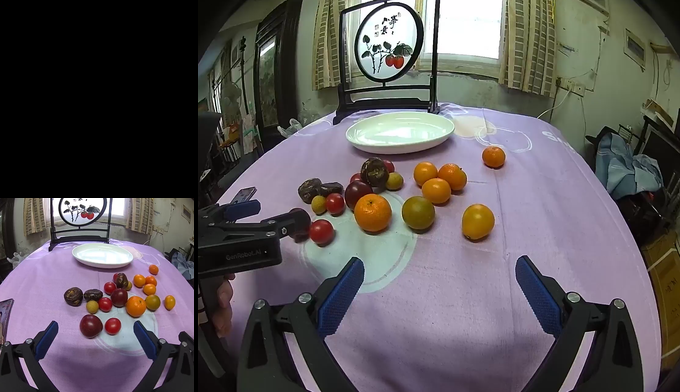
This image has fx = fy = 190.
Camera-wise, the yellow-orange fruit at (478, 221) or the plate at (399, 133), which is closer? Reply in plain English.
In the comparison between the yellow-orange fruit at (478, 221) and the plate at (399, 133), the closer to the camera is the yellow-orange fruit.
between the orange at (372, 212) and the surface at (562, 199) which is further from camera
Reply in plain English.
Of the orange at (372, 212) and the surface at (562, 199), the more distant from the viewpoint is the surface at (562, 199).
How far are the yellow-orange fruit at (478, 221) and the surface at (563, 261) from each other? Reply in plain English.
The actual distance between the yellow-orange fruit at (478, 221) and the surface at (563, 261) is close to 12.0 cm.
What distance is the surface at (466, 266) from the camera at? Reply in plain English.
The estimated depth of the surface at (466, 266) from the camera is 18.4 cm.
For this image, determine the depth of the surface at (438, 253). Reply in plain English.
The surface at (438, 253) has a depth from the camera of 19.6 cm.
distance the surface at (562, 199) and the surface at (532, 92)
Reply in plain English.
Measured in 3D, the distance from the surface at (562, 199) to the surface at (532, 92) is 85.6 cm.
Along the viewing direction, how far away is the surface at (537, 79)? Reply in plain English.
The depth of the surface at (537, 79) is 77.5 cm.
